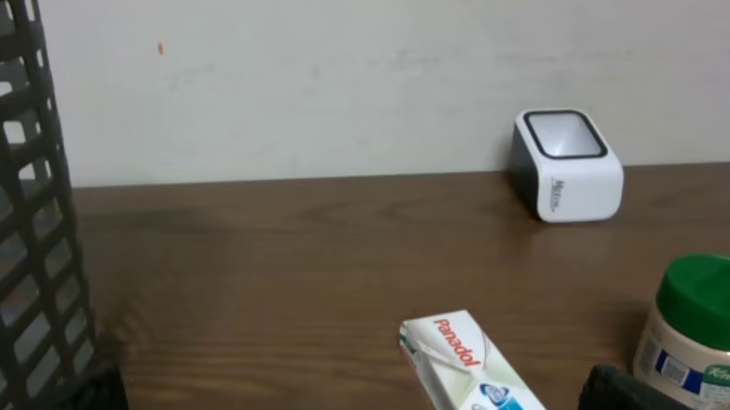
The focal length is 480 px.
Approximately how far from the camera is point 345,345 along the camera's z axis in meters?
0.355

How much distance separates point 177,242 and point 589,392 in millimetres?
464

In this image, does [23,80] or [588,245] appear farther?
[588,245]

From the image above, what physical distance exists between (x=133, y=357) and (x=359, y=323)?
170 mm

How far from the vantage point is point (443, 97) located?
1.950ft

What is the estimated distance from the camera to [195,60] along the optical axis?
563 mm

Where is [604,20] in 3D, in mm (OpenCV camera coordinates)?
(274, -212, 563)

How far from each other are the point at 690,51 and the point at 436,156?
321 mm

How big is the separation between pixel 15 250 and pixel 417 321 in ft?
0.786

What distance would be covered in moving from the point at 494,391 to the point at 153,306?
0.282m

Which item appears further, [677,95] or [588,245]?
[677,95]

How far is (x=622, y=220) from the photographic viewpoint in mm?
516

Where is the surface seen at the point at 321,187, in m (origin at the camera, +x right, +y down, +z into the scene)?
(-0.054, -0.021, 0.606)

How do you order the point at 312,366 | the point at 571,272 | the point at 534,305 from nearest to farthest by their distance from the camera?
the point at 312,366 < the point at 534,305 < the point at 571,272

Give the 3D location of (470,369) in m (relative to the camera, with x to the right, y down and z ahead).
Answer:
(0.065, 0.101, 0.296)

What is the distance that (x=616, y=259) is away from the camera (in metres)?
0.450

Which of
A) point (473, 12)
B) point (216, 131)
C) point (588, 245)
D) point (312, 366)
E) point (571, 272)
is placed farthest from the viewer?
point (216, 131)

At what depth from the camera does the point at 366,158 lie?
0.626m

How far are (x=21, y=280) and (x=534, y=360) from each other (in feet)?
1.026

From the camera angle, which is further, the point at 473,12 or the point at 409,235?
the point at 473,12

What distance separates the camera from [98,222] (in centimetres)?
53.5

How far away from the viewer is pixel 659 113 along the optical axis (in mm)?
615

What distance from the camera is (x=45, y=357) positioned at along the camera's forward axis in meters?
0.237
